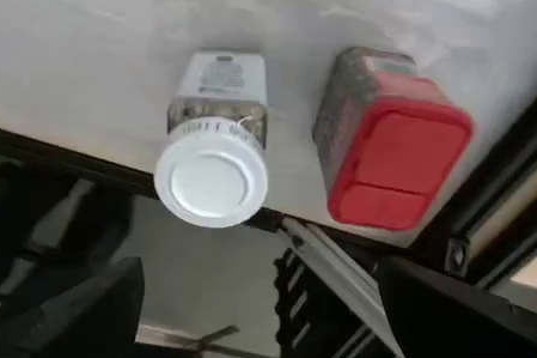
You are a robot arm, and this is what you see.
Which lateral direction should the red squarish jar at (389, 151) be displaced in so that it is horizontally centred in the frame, the camera remaining stationary?
Left
Relative to the white-topped jar at (215, 169), where is the red squarish jar at (389, 151) along the camera's left/right, up/down and forward/back axes? Report lengths in centimetres.
Right 7.4 centimetres, then up 0.9 centimetres, then forward 1.7 centimetres
For grasp planning: is the width of the white-topped jar at (215, 169) less than 2 centimetres?
No
